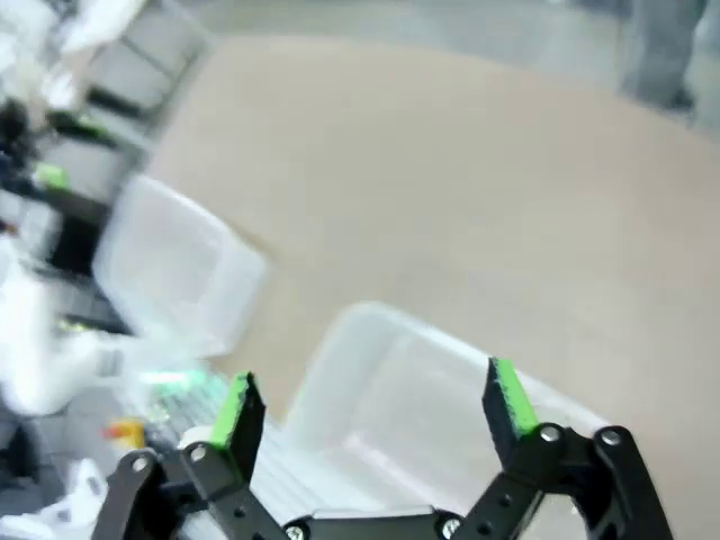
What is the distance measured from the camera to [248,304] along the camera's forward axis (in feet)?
2.036

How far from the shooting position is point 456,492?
1.353ft

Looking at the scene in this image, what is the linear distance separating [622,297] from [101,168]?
2819 mm

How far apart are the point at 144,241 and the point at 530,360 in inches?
31.10

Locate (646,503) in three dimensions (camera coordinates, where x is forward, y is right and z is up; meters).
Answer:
(0.064, 0.063, -0.050)

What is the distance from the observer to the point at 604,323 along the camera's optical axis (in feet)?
1.247

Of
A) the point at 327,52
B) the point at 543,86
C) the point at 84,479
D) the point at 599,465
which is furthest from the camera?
the point at 84,479

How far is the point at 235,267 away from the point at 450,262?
1.166 feet

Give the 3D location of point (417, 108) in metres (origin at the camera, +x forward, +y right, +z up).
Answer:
(0.553, 0.083, 0.246)

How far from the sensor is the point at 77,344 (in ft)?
2.086

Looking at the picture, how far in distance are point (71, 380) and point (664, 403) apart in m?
0.887

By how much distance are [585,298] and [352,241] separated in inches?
12.09

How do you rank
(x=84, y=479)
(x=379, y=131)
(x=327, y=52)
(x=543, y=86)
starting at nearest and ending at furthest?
(x=543, y=86), (x=379, y=131), (x=327, y=52), (x=84, y=479)

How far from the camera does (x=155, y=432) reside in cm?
83.5

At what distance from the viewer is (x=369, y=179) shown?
563 millimetres

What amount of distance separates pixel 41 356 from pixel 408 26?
5.968 ft

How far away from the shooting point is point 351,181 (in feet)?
1.892

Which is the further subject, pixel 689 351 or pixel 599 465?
pixel 689 351

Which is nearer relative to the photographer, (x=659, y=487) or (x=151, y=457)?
(x=151, y=457)

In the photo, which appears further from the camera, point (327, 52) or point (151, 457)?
point (327, 52)

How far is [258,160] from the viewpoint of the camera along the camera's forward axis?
68.3cm

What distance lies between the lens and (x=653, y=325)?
0.352 metres

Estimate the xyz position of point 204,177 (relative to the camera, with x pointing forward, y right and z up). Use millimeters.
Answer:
(751, -309, 200)
